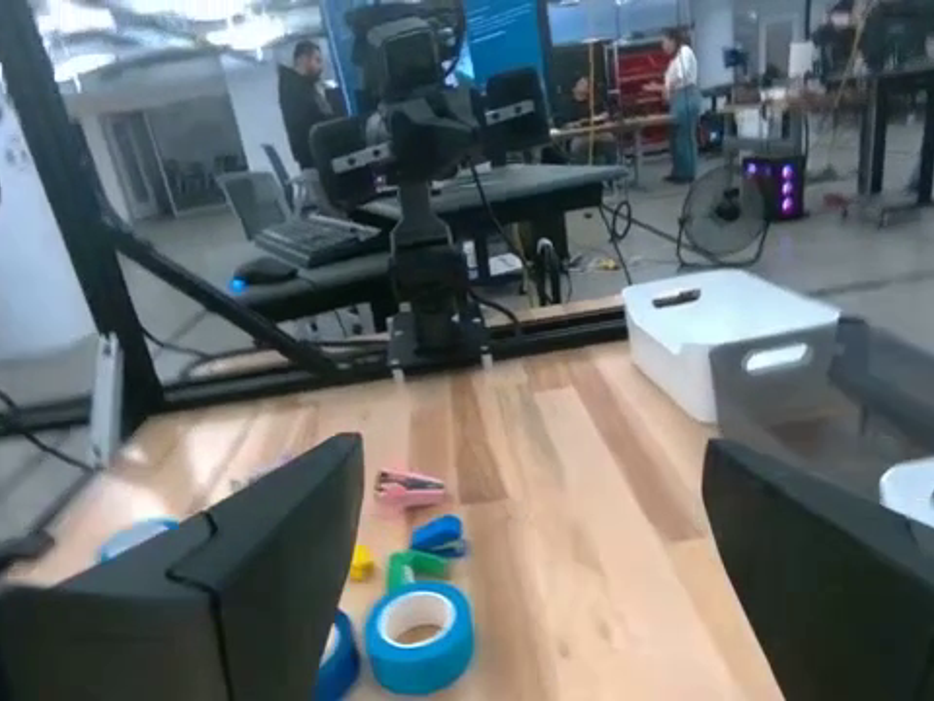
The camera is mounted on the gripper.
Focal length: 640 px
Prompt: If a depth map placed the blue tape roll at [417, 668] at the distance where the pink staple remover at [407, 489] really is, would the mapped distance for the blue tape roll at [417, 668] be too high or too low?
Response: too high

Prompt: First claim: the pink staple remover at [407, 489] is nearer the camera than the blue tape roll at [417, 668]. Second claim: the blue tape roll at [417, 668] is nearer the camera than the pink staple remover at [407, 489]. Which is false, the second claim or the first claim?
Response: the first claim

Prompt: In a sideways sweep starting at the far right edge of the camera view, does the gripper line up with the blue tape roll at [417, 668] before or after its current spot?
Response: after

